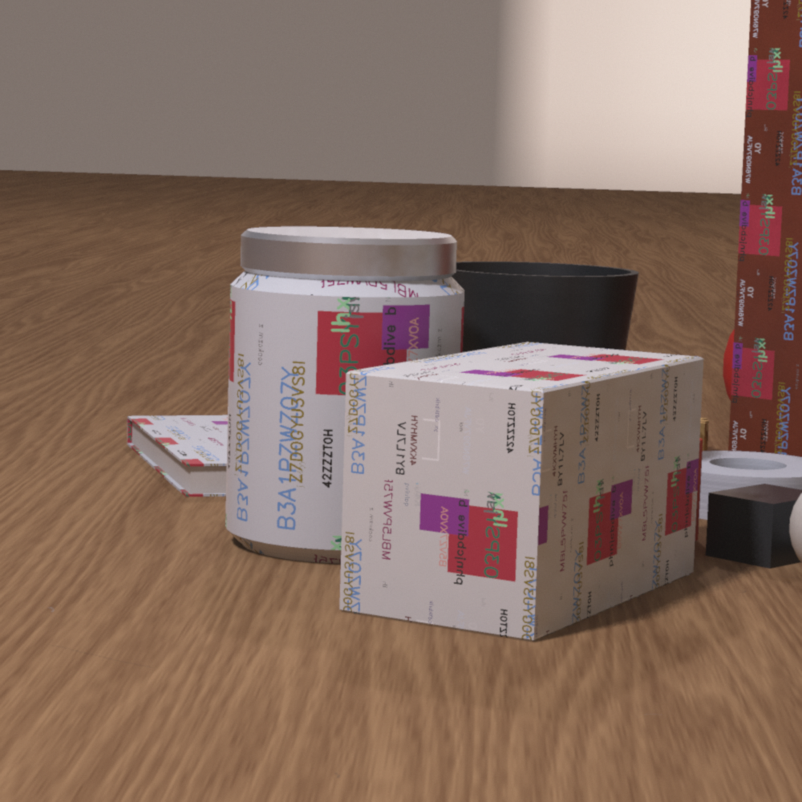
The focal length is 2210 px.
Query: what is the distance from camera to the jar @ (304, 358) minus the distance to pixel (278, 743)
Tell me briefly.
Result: 21.4 centimetres.
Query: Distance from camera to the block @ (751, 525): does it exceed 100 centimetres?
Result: No.
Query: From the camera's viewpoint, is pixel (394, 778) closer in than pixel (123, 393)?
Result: Yes.
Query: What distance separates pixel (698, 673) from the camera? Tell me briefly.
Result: Approximately 64.2 centimetres.
